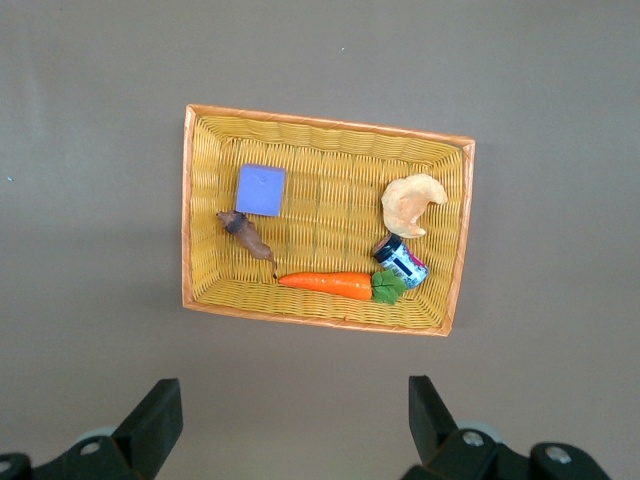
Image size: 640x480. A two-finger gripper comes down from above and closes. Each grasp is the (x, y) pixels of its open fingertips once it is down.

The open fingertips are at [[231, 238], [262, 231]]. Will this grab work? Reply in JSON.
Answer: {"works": true}

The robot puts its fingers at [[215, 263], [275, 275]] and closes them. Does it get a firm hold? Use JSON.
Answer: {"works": false, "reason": "misses"}

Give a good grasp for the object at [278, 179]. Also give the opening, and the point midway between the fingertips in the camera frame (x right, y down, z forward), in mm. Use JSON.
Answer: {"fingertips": [[215, 215], [263, 222]], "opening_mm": 70, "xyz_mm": [-119, -33, 555]}

